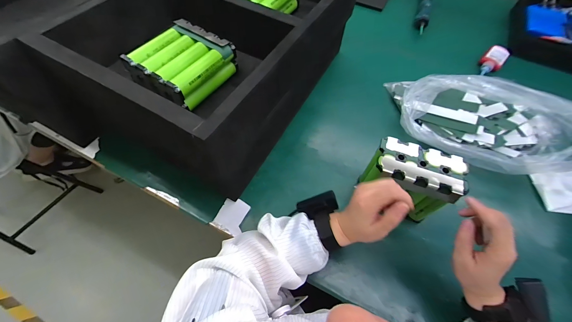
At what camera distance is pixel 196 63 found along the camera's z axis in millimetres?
426

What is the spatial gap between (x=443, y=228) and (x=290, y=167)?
322 mm

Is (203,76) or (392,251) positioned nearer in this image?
(203,76)

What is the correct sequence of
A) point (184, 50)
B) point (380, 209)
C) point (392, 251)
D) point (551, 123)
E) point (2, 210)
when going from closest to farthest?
1. point (380, 209)
2. point (184, 50)
3. point (392, 251)
4. point (551, 123)
5. point (2, 210)

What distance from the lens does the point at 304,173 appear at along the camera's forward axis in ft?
1.792

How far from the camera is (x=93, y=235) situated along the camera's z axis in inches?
46.66

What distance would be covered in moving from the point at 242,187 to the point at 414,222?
1.150 ft

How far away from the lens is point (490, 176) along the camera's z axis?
56.4cm

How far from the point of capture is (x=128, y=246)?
3.986 ft

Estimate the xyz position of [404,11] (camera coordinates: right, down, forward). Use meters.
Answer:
(0.418, -0.529, 0.875)

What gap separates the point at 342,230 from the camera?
1.244 ft

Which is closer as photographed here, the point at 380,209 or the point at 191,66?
the point at 380,209

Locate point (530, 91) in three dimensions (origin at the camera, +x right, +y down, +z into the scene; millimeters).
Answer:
(567, -160, 572)

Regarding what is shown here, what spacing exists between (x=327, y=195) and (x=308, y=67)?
0.899 feet

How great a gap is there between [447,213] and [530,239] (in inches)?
7.17

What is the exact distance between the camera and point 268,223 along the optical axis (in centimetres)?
40.6

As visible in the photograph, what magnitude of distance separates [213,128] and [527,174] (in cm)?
68.6

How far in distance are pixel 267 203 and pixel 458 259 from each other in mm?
322

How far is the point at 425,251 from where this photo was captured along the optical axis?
0.475m

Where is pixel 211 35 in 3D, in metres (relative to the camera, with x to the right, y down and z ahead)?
(-0.136, -0.229, 0.453)

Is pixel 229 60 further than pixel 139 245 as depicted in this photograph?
No

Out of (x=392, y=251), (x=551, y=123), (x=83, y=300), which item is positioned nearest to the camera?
(x=392, y=251)

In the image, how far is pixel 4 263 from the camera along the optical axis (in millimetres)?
1014
